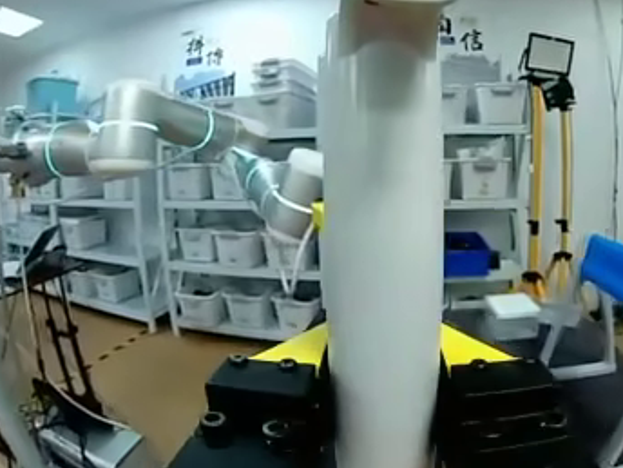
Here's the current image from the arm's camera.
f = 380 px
4.2 feet: is the spot at (122,204) farther than that from the camera?
1. No
2. Yes
=> 2
how far is the spot at (75,48) from the spot at (167,129) in real life
1. 12.9 feet
2. 53.3 feet
3. 26.2 feet
4. 108.3 feet
=> 1
Determine whether the spot at (565,191) is located at a distance greater than 4 feet from the camera.
1. Yes
2. No
=> 1
Tell me the distance from the camera to the spot at (167,129).
1. 2.4 feet
2. 1.4 feet
=> 1
Is the spot at (111,49) farther from the camera than the spot at (303,329), or is it the other way around?
1. the spot at (303,329)
2. the spot at (111,49)
=> 2
How much farther off is the spot at (75,48) than the spot at (207,358)?
1. 1.0 feet
2. 3.3 feet
3. 1.8 feet
4. 6.0 feet
=> 2
